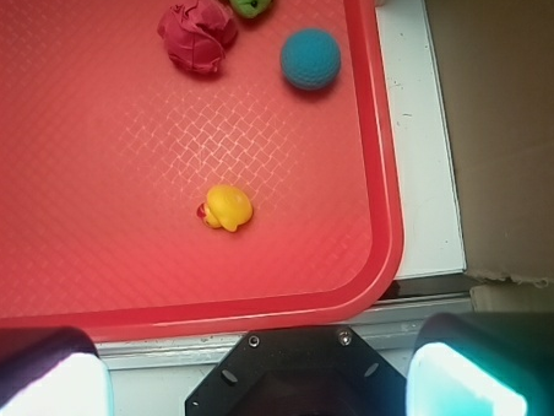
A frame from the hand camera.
Q1. The tiny bright yellow rubber duck @ <226, 209> from the textured red-orange plastic tray @ <21, 275>, distance? No need to be exact.
A1. 164 mm

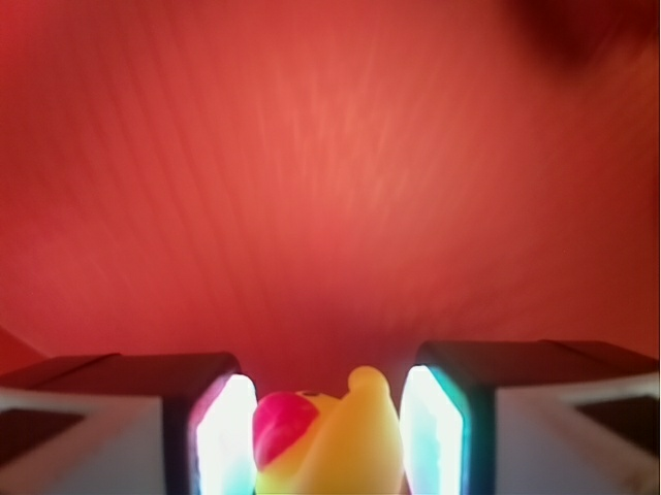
Q2. The orange tray @ <331, 186> from the point at <223, 111>, distance? No need to be exact.
A2. 44 mm

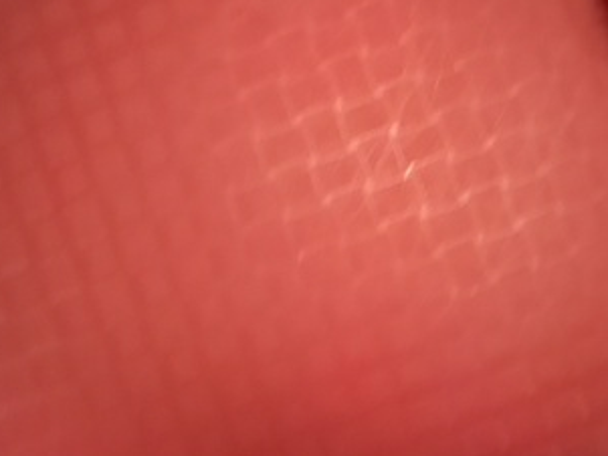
Q3. The point at <497, 239> from the point at <384, 239>, distance? No need to be exact.
A3. 24 mm

